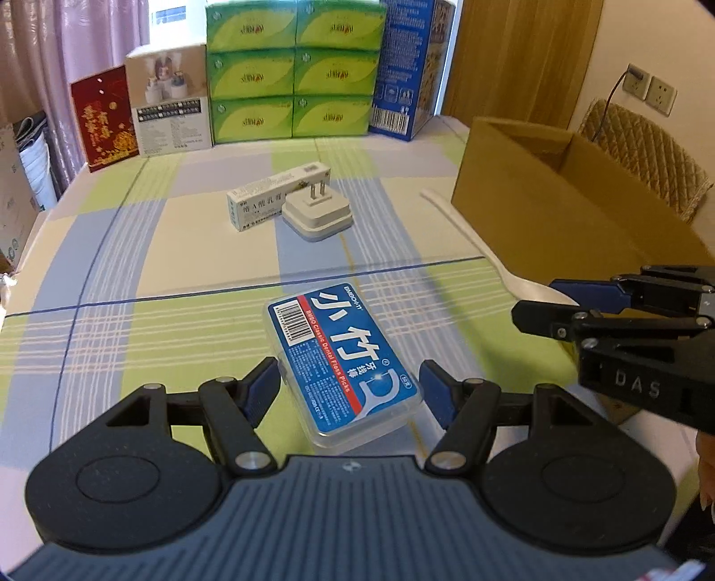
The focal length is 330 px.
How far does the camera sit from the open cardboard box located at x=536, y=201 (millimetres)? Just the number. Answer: 274
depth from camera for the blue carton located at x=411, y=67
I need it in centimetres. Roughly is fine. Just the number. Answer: 45
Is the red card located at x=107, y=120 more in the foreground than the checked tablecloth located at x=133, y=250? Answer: No.
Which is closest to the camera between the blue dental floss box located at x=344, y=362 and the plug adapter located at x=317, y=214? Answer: blue dental floss box
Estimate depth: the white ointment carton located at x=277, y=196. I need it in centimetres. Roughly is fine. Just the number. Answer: 35
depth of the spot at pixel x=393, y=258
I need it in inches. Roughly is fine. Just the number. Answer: 13
